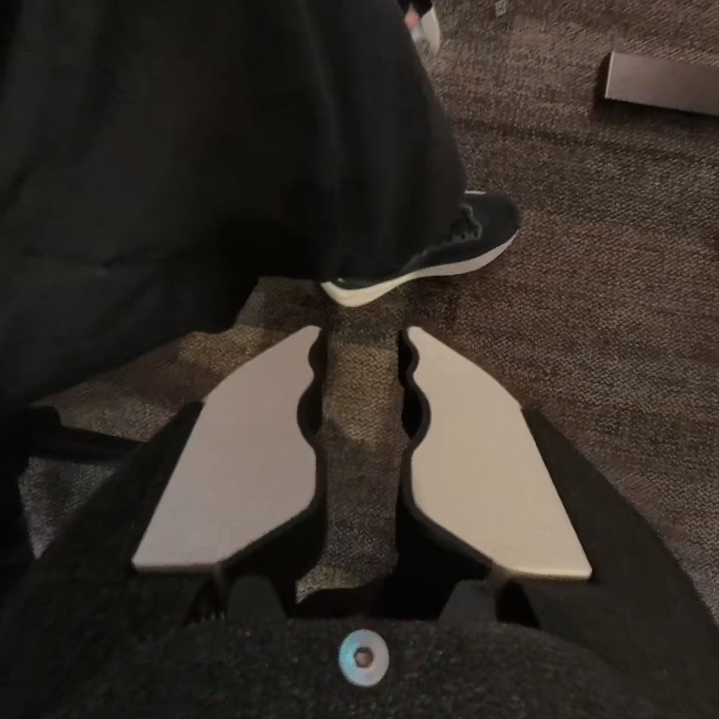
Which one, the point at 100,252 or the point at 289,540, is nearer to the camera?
the point at 289,540

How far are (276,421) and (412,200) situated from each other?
208mm

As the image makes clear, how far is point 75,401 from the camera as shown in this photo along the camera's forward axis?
67.8 cm

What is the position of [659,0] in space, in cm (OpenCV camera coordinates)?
(48.0, -57.4, 67.7)

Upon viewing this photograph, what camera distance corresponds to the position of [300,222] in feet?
0.69

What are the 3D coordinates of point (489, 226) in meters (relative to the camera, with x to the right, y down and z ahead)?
(0.188, -0.192, 0.614)

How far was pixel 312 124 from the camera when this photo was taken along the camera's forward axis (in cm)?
17.4

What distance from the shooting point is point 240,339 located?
2.207ft

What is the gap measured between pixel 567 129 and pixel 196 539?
2.639 feet

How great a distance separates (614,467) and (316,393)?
2.287ft

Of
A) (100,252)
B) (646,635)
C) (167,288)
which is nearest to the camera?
(646,635)

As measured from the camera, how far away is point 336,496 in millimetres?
658

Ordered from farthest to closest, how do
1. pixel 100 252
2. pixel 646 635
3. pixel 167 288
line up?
pixel 167 288
pixel 100 252
pixel 646 635

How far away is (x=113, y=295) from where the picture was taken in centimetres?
16.4

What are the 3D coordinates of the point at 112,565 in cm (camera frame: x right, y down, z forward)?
(-3.6, 3.0, 6.3)

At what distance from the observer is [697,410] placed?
64.8 centimetres

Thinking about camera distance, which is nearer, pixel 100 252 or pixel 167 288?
pixel 100 252

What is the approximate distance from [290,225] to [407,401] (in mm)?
138

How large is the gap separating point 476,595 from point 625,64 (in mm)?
855

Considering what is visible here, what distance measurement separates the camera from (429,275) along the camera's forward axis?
0.65m

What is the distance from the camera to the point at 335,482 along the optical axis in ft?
2.16

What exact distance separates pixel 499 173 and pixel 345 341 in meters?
0.36
